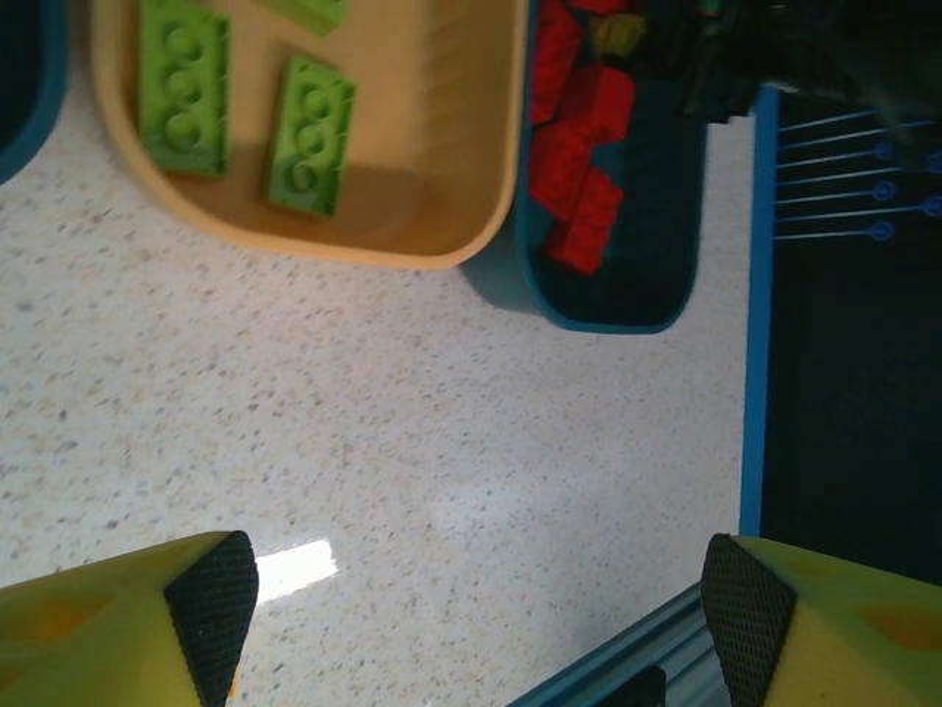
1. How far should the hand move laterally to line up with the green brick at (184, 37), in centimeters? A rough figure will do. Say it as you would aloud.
left: twelve centimetres
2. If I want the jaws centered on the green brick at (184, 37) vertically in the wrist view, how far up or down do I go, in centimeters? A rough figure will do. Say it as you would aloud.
up: eight centimetres
